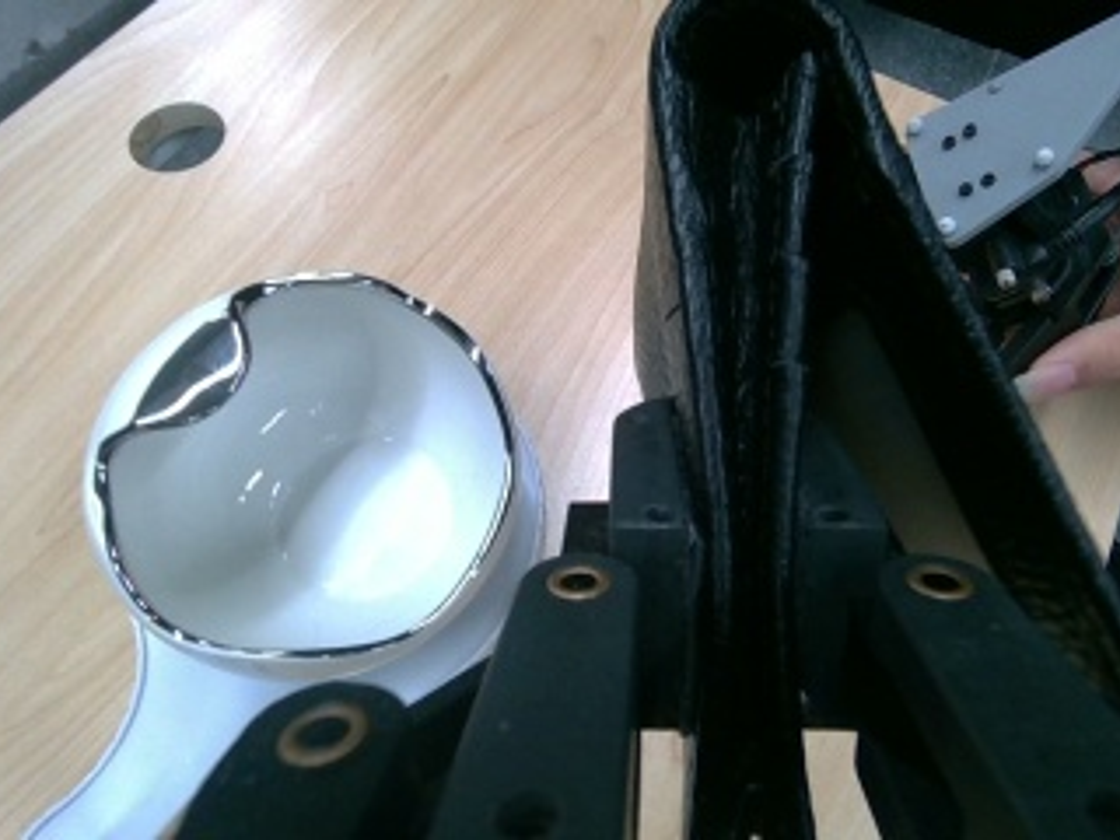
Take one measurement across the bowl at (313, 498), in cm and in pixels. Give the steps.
Real span: about 15.9 cm
Edge pixels: (85, 476), (537, 476)
Apparent span = 537 - 85 = 452 px
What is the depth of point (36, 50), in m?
1.24
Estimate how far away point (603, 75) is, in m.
0.44
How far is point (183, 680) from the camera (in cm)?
28.5
